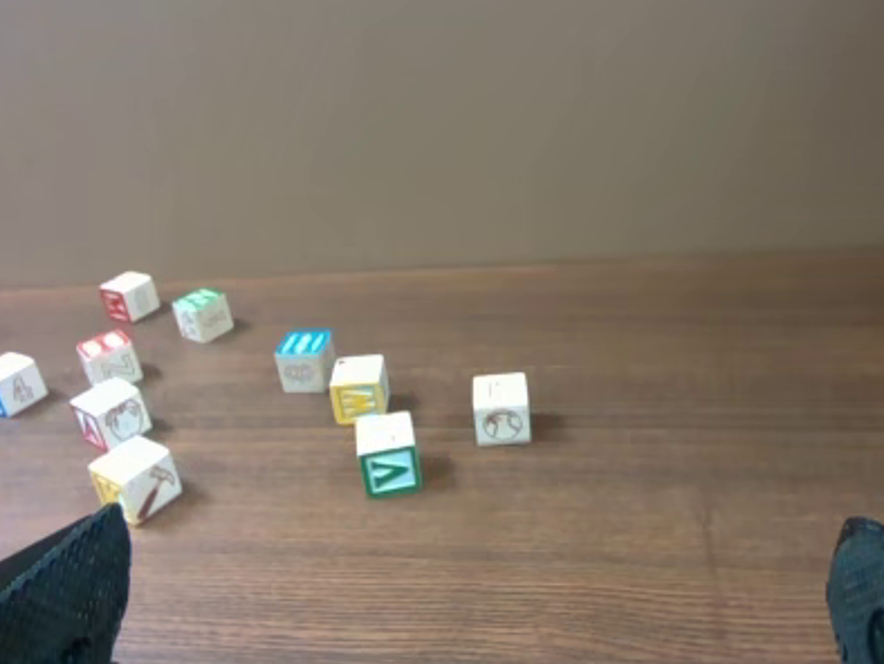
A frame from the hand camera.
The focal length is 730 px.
(1) Moving the center of a region of interest from the green-faced cube at (x=389, y=463) over to the small wooden cube at (x=135, y=474), is the horizontal move to the left or right?
(a) left
(b) right
Solution: a
(2) If a person has spotted the green-faced cube at (x=389, y=463), is looking leftward in the picture the right advice for finding the small wooden cube at (x=135, y=474)?
(a) yes
(b) no
Solution: a
